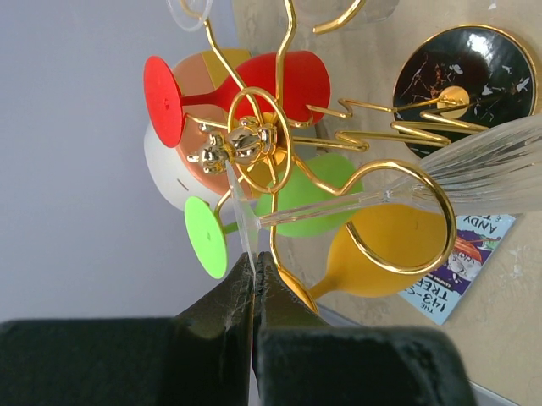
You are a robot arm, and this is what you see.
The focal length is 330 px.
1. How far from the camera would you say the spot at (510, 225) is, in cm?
35.6 cm, roughly.
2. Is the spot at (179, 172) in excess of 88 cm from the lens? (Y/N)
N
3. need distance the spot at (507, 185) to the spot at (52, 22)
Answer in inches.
Approximately 25.8 in.
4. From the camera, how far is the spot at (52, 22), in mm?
Looks like 518 mm.
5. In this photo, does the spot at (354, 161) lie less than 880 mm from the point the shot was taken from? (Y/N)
Y
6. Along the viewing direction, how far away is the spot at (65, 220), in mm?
It's about 560 mm away.
